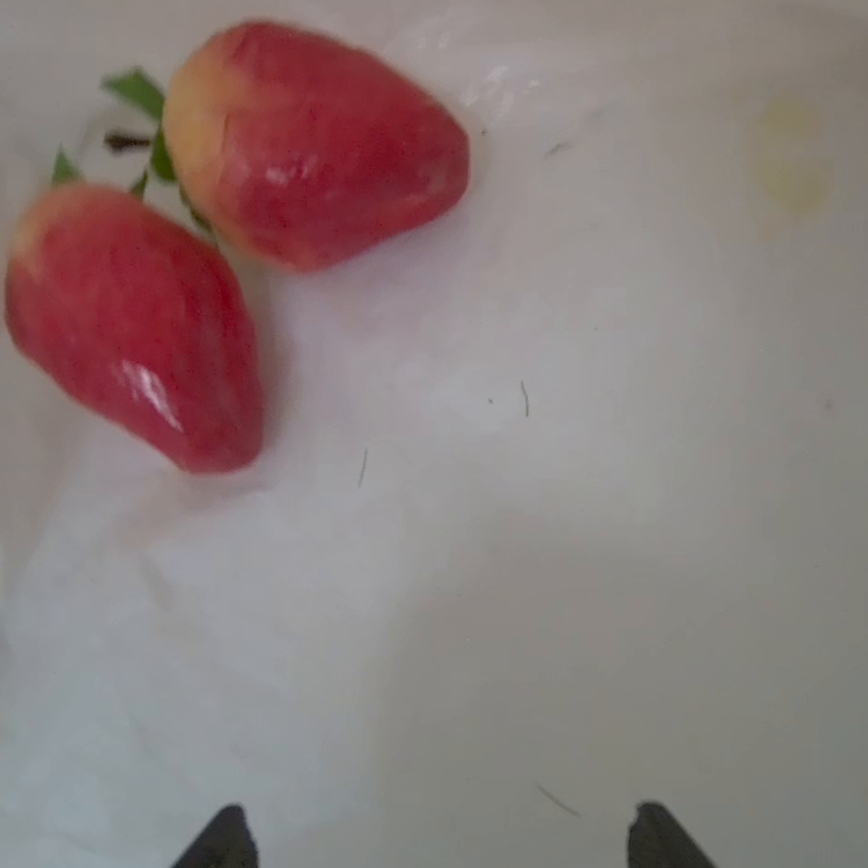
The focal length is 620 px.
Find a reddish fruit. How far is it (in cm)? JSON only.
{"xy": [128, 314], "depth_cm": 14.1}
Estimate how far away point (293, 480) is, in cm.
16.5
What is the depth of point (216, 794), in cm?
14.9
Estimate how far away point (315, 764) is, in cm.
14.6
